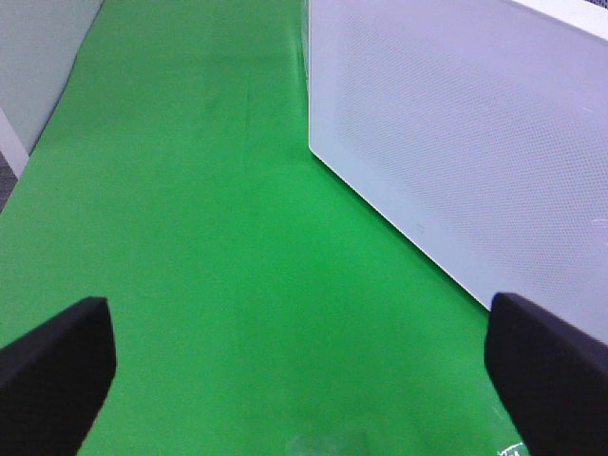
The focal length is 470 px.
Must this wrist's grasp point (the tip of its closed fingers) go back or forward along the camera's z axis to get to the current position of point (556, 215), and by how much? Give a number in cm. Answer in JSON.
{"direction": "forward", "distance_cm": 18.1}

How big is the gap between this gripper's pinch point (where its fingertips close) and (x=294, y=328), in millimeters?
288

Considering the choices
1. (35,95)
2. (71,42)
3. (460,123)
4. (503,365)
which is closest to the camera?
(503,365)

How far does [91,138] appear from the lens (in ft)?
1.969

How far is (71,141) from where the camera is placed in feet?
1.960

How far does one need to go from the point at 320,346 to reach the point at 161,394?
0.425 feet

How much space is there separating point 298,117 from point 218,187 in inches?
6.15

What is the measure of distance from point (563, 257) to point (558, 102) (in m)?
0.105

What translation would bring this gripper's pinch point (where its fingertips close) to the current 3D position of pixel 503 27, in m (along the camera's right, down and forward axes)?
(0.119, -0.138, 0.159)

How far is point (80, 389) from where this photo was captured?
103mm

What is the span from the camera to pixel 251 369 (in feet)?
1.232

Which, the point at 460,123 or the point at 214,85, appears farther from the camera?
the point at 214,85

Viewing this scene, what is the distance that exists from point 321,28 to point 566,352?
15.72 inches

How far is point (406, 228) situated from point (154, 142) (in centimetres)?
33.3

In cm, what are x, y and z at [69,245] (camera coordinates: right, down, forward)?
(-23.4, 3.9, 47.5)

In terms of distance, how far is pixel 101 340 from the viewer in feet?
0.369

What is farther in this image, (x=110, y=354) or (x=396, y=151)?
(x=396, y=151)

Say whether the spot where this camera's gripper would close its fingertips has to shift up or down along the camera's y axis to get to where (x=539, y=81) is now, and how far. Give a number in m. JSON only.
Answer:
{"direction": "up", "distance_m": 0.105}

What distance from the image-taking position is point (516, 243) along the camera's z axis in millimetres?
341

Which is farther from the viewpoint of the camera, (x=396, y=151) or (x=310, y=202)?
(x=310, y=202)

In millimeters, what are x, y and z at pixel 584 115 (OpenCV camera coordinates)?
(154, -50, 259)

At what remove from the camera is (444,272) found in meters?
0.432

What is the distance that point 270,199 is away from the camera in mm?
508

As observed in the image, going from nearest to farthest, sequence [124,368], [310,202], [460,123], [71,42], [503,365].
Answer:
[503,365] → [460,123] → [124,368] → [310,202] → [71,42]

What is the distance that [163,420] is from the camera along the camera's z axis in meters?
0.351

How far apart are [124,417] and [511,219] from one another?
1.045 ft

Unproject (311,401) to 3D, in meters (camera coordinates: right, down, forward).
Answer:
(0.007, 0.146, 0.356)
